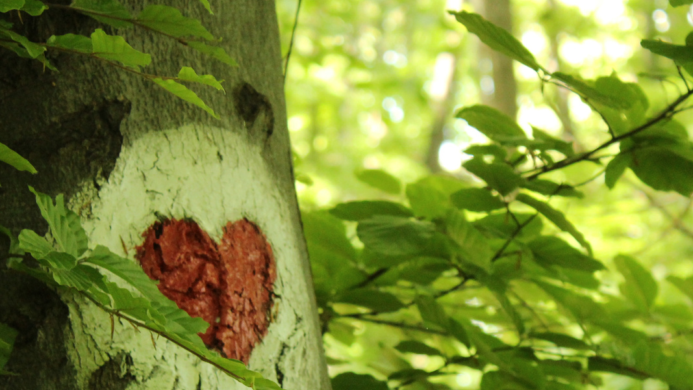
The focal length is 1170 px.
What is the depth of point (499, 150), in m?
0.908
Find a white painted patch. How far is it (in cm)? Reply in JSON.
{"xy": [155, 363], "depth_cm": 66.3}
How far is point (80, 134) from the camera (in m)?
0.675
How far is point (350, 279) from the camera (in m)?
0.951
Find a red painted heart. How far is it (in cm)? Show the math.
Position in the image: (214, 279)
Edge pixels: (156, 222), (265, 329)
Span in the image = √((265 - 156)² + (329 - 222)²) = 153 px
Real span ≈ 9.0 cm
Depth = focal length × real span / span in the image = 1170 × 9.0 / 153 = 68.8 cm
